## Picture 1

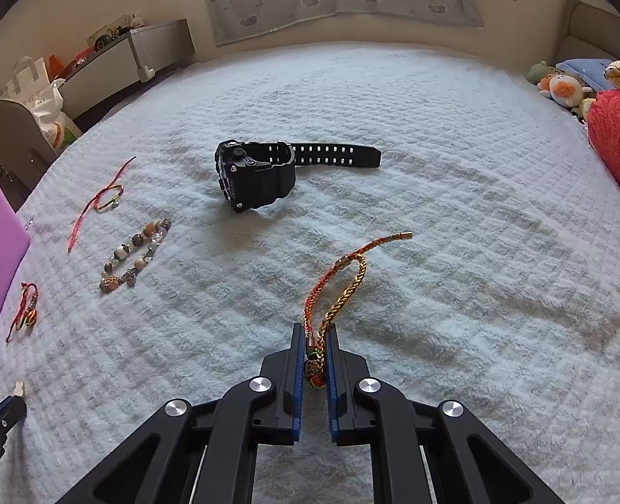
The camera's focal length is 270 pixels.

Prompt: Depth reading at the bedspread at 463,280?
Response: Approximately 14.1 centimeters.

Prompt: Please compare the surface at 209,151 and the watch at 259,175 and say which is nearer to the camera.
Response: The watch at 259,175 is the nearer one.

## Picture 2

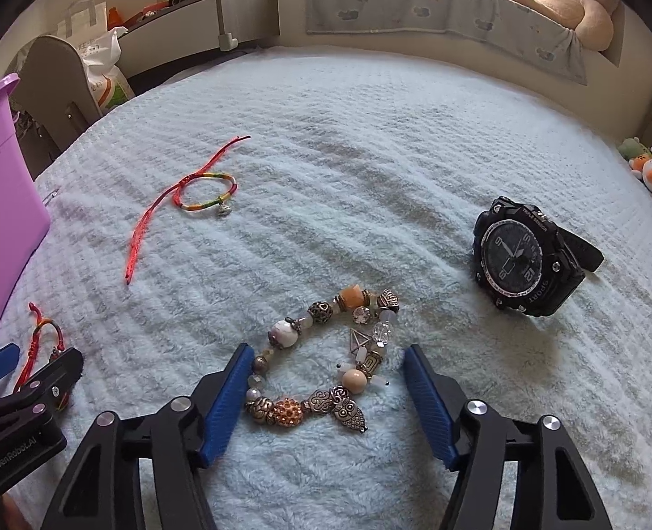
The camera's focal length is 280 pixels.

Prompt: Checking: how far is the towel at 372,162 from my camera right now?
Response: 19.8 centimeters from the camera.

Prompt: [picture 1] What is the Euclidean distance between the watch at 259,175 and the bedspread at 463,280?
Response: About 14.6 centimeters, straight-line.

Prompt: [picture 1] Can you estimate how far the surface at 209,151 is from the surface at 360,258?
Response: That's roughly 21.9 centimeters.

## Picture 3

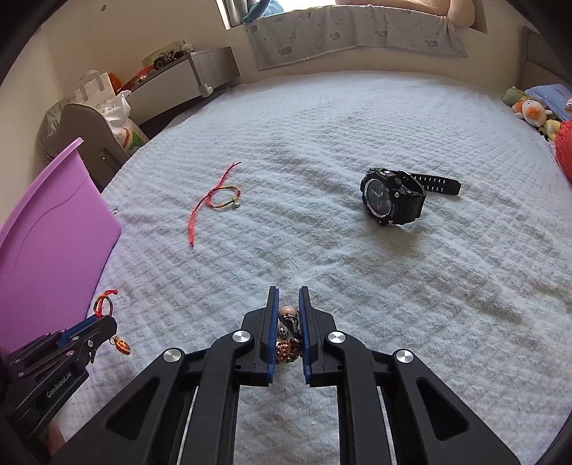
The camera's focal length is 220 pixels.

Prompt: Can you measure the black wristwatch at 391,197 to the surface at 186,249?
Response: About 22.5 centimeters, straight-line.

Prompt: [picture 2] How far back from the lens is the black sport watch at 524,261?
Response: Roughly 10.5 centimeters from the viewpoint.

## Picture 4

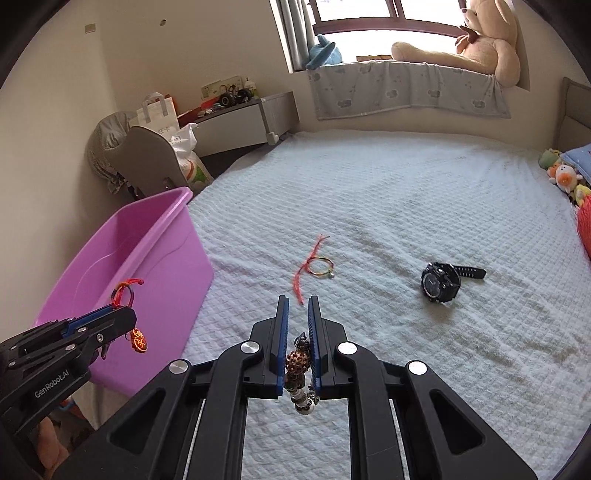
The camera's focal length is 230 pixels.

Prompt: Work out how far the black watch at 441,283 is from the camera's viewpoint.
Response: Close to 27.9 centimeters.

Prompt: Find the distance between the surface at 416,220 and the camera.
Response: Estimated at 44.9 centimeters.

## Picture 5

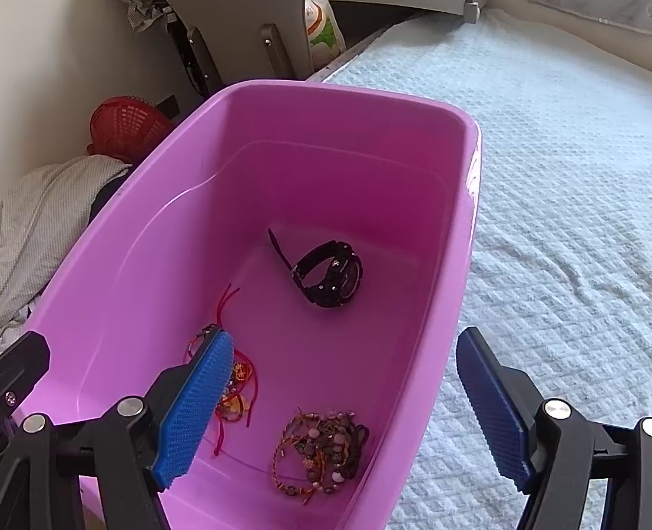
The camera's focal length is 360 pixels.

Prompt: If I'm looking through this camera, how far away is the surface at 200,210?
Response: The surface at 200,210 sits about 33.7 centimeters away.

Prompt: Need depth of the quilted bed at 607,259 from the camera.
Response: I'd say 36.8 centimeters.

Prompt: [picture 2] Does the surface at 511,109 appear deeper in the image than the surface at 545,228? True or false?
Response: true

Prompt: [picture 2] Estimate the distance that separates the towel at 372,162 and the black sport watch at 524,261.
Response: Close to 13.3 centimeters.

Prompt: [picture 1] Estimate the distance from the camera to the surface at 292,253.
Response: I'd say 16.3 centimeters.

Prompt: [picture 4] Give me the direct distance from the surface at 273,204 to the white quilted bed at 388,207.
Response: Roughly 30.3 centimeters.

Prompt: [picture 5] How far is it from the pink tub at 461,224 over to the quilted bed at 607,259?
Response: My estimate is 33.6 centimeters.

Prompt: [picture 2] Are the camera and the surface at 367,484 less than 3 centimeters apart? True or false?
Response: false

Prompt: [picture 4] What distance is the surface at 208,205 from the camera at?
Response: It's roughly 68.8 centimeters from the lens.

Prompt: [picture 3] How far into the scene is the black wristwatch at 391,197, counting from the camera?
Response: Approximately 17.7 centimeters.

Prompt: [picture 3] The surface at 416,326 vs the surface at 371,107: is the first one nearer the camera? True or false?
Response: true

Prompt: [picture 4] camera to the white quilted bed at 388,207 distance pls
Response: Looks like 50.1 centimeters.

